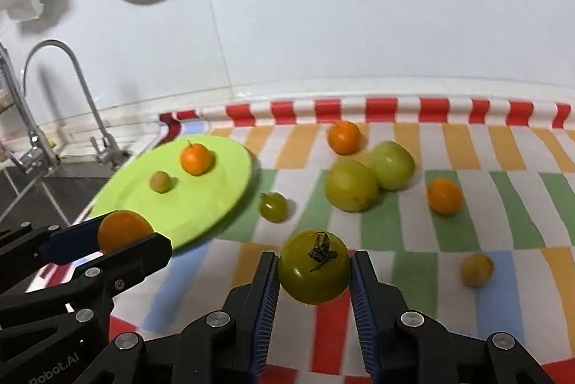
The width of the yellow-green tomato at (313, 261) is 27 mm.
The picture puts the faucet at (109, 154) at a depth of 450 mm.
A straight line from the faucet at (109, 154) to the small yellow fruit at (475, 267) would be 544 mm long.
